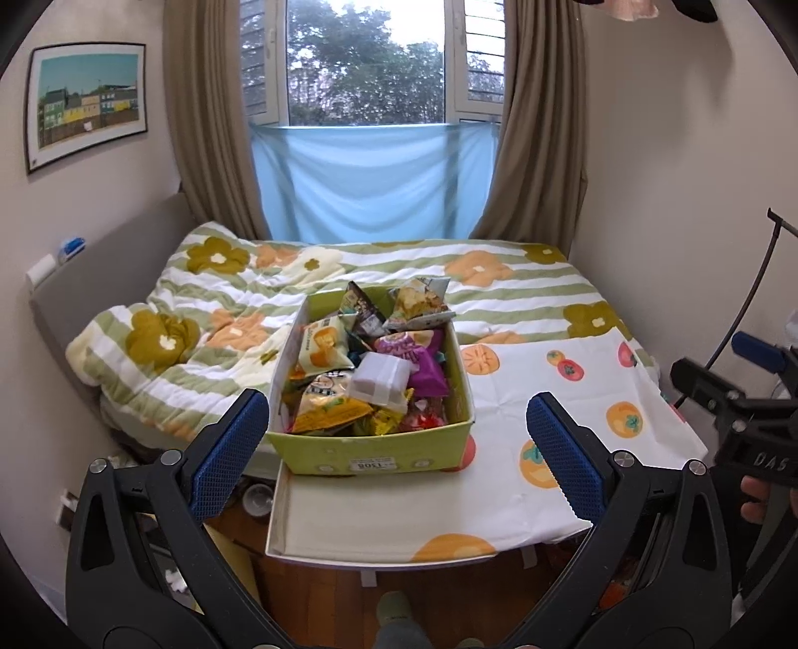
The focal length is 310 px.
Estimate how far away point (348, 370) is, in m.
0.401
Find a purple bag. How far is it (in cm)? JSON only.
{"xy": [422, 357], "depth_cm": 42.4}
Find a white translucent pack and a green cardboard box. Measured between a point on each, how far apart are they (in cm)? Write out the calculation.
White translucent pack: pixel (382, 377), depth ≈ 35.4 cm
Green cardboard box: pixel (369, 452), depth ≈ 32.2 cm
Offset across the image ≈ 8.5 cm
Depth offset = 35.4 − 32.2 = 3.2 cm
Straight-line distance = √(offset across the image² + depth offset²) = √(8.5² + 3.2²) = 9.1 cm
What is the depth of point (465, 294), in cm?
110.6
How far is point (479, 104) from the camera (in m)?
1.315
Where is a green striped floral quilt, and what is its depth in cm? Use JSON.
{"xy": [200, 330], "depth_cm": 85.6}
